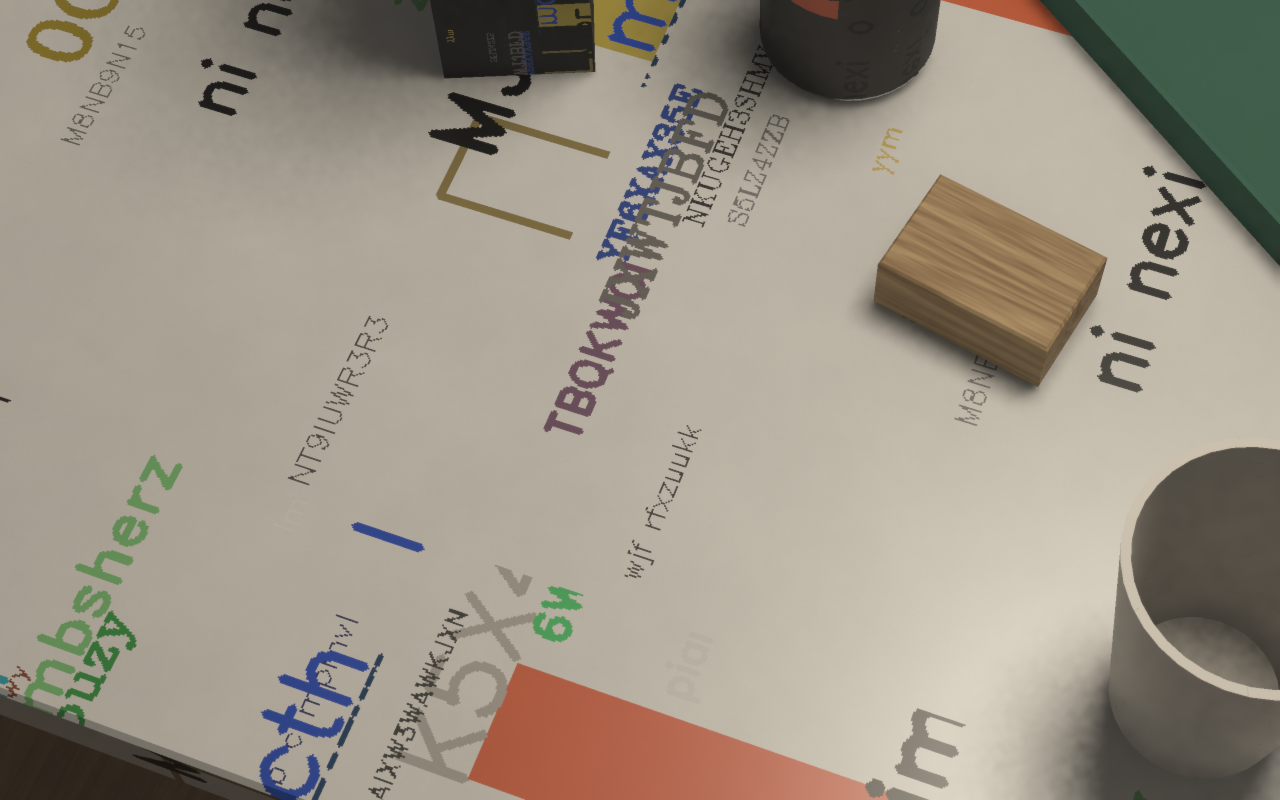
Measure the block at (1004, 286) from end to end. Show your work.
Actual span ≈ 6.8 cm
Opposite edges: (900, 232), (1076, 324)
Span in the image = sqrt((1076 - 900)^2 + (324 - 232)^2) = 199 px
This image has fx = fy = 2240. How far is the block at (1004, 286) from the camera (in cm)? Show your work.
Depth = focal length * actual span / span in the image = 2240 * 6.8 / 199 = 76.5 cm
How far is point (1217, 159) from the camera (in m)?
0.79
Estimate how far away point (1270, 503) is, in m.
0.67
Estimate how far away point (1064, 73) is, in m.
0.83
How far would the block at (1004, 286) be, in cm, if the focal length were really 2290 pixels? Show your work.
Depth = focal length * actual span / span in the image = 2290 * 6.8 / 199 = 78.3 cm
